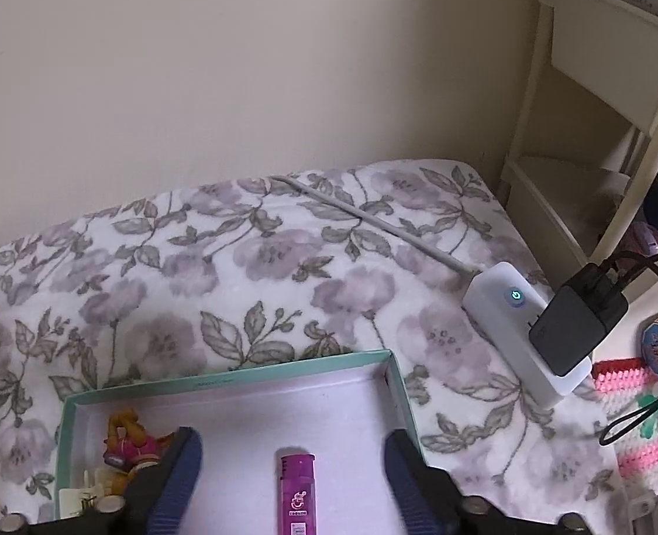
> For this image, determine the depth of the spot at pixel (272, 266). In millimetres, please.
That's 307 millimetres.
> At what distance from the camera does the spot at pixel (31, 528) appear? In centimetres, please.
4.4 centimetres, roughly.
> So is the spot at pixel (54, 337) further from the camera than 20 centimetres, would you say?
Yes.
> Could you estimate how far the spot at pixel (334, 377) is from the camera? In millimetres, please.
Around 231 millimetres.
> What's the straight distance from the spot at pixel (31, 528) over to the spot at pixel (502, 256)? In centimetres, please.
37.6 centimetres or so.
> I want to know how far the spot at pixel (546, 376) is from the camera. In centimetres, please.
Somewhere near 21.3 centimetres.
